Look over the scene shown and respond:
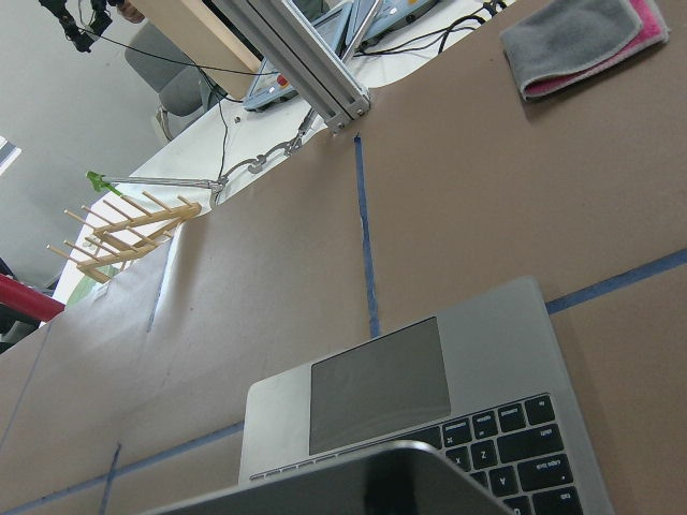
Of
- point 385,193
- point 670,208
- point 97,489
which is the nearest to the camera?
point 670,208

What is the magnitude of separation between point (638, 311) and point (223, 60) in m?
1.170

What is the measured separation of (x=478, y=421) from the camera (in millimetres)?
342

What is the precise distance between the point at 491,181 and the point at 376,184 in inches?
5.91

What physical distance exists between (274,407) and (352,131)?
37.3 cm

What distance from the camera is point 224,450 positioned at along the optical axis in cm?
50.3

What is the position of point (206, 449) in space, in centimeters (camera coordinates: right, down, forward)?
(-14.5, 20.3, 52.2)

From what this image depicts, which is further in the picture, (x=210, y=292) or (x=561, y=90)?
(x=210, y=292)

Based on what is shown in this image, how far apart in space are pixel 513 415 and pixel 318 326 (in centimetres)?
23.0

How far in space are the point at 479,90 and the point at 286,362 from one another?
0.359 meters

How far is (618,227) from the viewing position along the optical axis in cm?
36.0

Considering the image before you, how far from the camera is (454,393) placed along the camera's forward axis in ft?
1.200

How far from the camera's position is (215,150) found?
4.063 feet

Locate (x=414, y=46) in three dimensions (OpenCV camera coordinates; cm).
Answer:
(12.5, -37.4, 88.6)

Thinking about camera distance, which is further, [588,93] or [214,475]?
[214,475]

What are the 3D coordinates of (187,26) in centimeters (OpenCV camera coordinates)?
(-37.7, -55.1, 118.8)

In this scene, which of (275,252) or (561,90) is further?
(275,252)

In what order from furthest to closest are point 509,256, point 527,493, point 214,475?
point 214,475 > point 509,256 > point 527,493

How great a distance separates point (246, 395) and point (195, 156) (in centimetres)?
92.2

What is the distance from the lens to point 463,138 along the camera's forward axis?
51.9cm

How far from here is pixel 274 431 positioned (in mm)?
462

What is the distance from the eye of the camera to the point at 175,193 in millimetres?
1187

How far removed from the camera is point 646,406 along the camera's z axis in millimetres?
291
